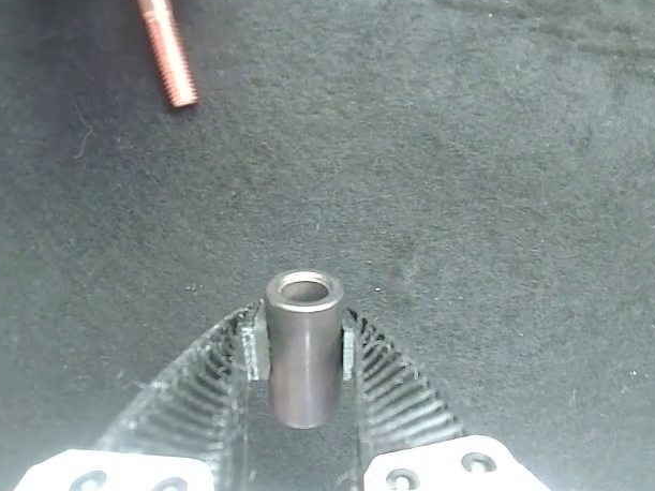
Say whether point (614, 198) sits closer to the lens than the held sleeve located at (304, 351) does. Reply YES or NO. NO
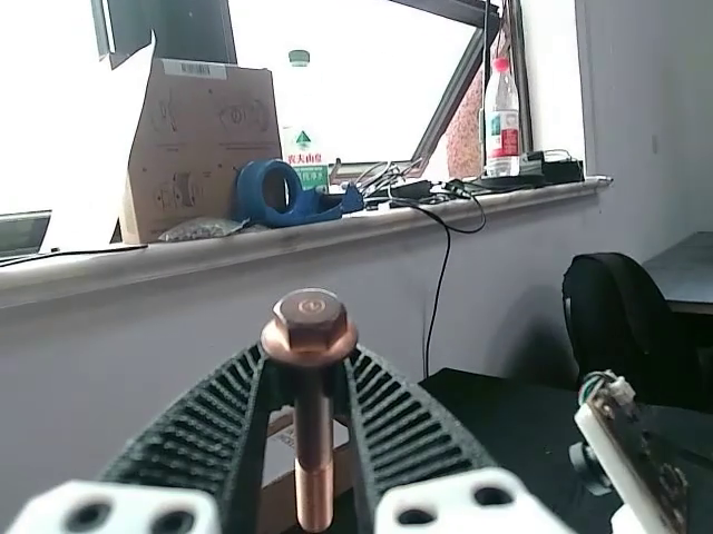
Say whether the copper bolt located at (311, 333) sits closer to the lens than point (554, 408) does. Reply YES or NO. YES
